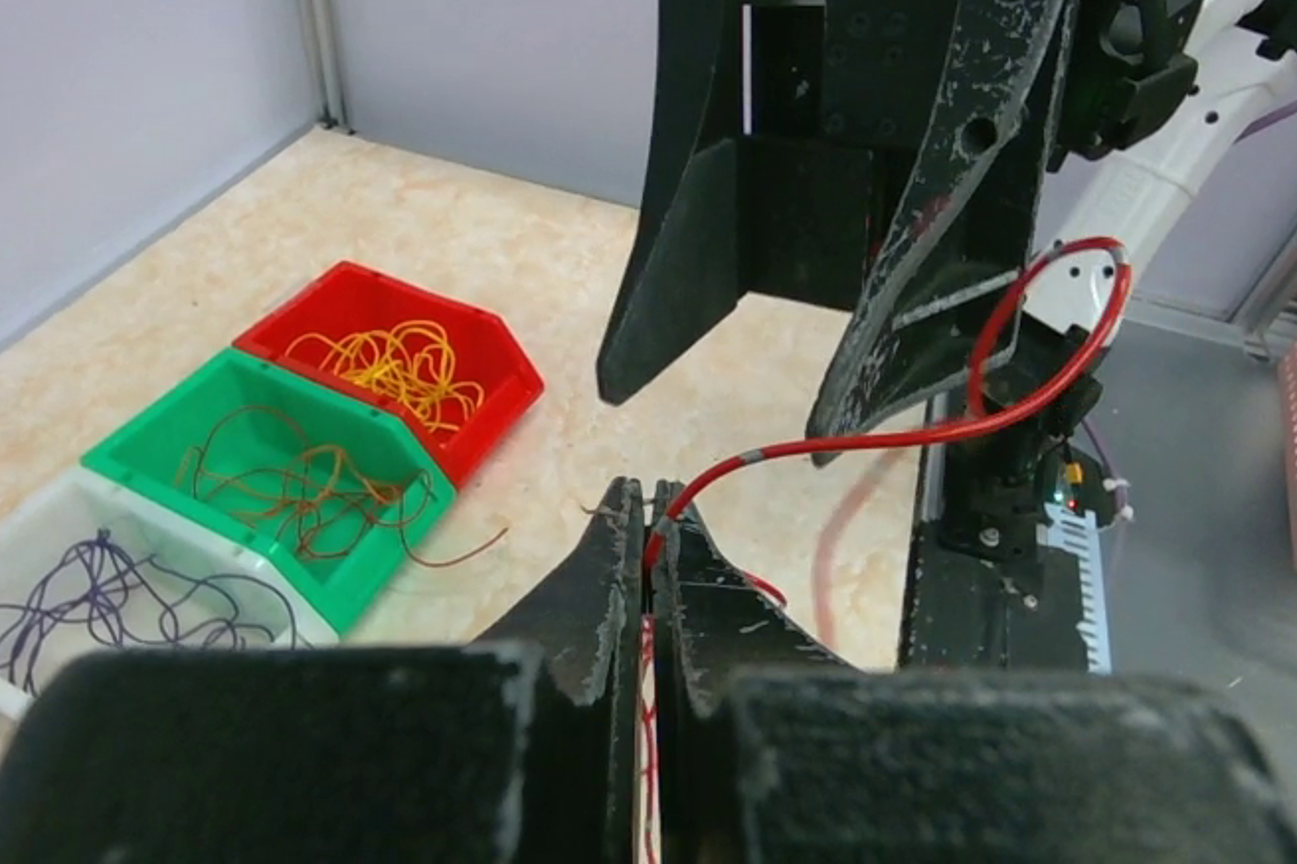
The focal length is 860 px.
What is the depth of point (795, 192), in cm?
24.7
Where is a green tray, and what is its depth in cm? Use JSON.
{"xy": [236, 380], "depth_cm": 57.1}
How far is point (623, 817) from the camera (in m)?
0.058
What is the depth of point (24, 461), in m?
0.587
